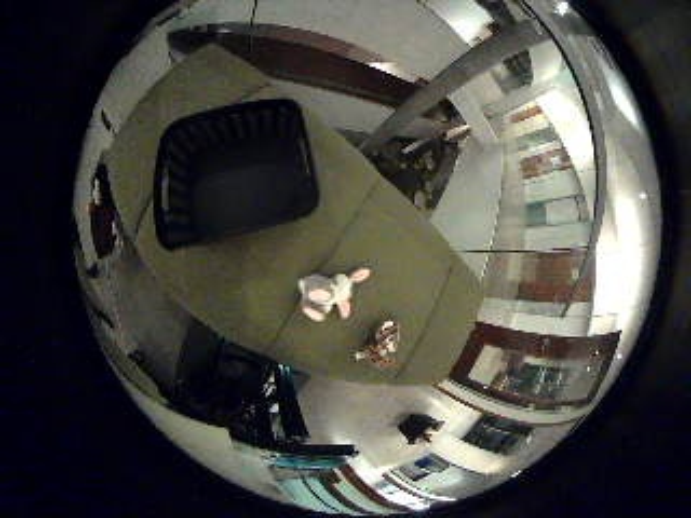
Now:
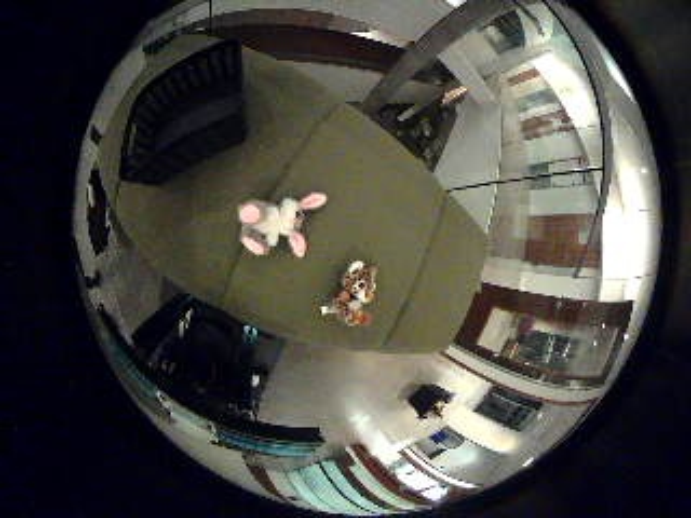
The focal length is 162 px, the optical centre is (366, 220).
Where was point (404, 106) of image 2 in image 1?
[409, 141]
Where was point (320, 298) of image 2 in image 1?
[356, 348]
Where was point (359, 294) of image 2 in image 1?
[389, 345]
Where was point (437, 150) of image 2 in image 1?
[437, 183]
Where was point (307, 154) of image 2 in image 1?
[354, 231]
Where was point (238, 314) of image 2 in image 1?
[282, 359]
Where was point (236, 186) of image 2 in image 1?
[291, 257]
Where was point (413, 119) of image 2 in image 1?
[417, 152]
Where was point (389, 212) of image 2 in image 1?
[412, 277]
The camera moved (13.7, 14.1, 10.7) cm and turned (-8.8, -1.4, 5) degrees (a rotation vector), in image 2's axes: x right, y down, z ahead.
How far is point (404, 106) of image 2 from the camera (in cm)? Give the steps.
Same point in image 1: (409, 141)
Lens distortion: too large to triangulate
Depth by eye ≈ 504.0 cm
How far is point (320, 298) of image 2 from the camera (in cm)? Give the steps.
Same point in image 1: (356, 348)
Lens distortion: too large to triangulate
Depth by eye ≈ 42.3 cm
